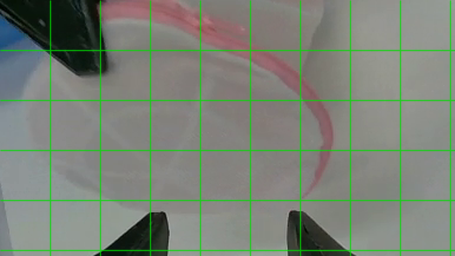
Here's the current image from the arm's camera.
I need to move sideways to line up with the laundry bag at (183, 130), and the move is 1.9 centimeters to the left.
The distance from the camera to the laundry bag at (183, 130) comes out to 19.8 centimeters.
